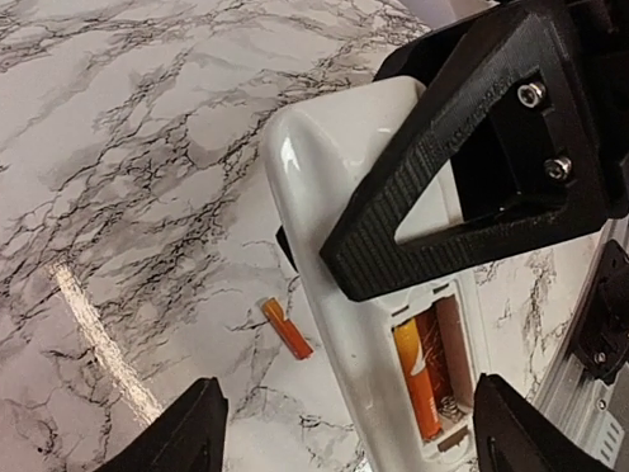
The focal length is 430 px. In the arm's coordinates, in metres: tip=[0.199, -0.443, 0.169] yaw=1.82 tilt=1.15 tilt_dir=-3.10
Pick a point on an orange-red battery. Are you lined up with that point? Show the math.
Orange-red battery: at (407, 340)
Going straight down, the gripper lands at: (230, 437)
Error right in the image ≈ 0.017 m
Error up in the image ≈ 0.016 m
Image right, in the arm's axes = (cos(yaw), sin(yaw)) = (cos(1.82), sin(1.82)) = (-0.247, 0.969)
Image up, in the arm's axes = (-sin(yaw), cos(yaw)) = (-0.969, -0.247)
Move = error right × image right + error up × image up = 0.017 × (-0.247, 0.969) + 0.016 × (-0.969, -0.247) = (-0.020, 0.013) m
Goal = tip + move = (0.199, -0.443) + (-0.020, 0.013) = (0.179, -0.430) m
Length of the move = √((-0.020)² + 0.013²) = 0.024 m
Lined up (within 0.02 m)? 0.024 ≥ 0.02, so no
